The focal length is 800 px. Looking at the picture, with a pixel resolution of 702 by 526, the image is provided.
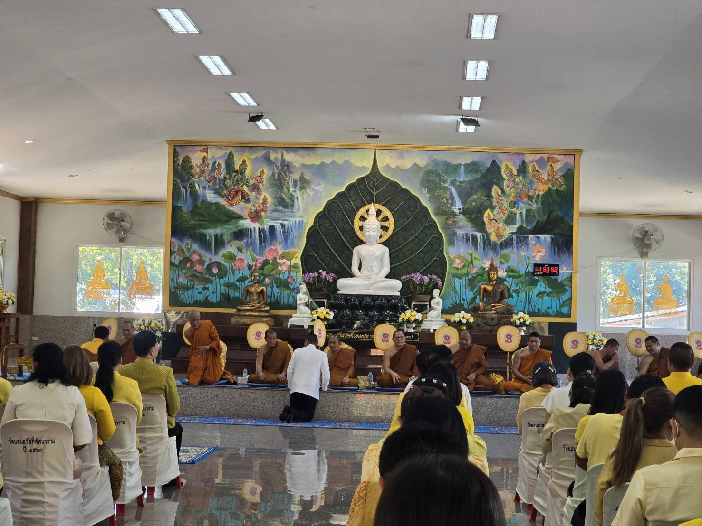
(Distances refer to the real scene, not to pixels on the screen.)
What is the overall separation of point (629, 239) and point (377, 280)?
8.72 metres

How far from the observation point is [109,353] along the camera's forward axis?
15.2ft

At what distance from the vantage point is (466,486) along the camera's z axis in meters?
1.00

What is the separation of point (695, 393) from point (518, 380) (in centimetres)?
775

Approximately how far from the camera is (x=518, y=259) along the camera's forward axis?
490 inches

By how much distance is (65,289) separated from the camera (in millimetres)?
17906

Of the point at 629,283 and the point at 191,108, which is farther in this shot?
the point at 629,283

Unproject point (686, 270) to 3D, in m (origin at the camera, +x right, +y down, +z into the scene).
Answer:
(7.63, 0.18, 18.27)

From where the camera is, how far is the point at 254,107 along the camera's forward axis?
34.9 feet

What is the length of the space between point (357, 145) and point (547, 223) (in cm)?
321

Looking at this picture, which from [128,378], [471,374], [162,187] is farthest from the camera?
[162,187]

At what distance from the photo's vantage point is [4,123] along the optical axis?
10359 mm

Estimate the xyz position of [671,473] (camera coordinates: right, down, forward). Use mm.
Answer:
(849, 558, 2123)

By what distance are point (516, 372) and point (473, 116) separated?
342 cm

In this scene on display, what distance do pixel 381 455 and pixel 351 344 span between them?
9662 millimetres

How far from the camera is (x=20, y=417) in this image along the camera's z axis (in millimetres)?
3838

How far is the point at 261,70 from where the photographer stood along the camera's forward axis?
903 centimetres

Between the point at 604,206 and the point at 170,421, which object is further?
the point at 604,206

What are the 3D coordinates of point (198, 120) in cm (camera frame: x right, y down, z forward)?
(-215, -201, 1131)

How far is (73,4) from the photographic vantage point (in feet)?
22.7

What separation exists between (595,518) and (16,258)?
54.8 feet

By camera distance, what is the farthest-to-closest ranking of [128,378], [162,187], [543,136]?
[162,187], [543,136], [128,378]

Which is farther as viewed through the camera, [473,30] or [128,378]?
[473,30]
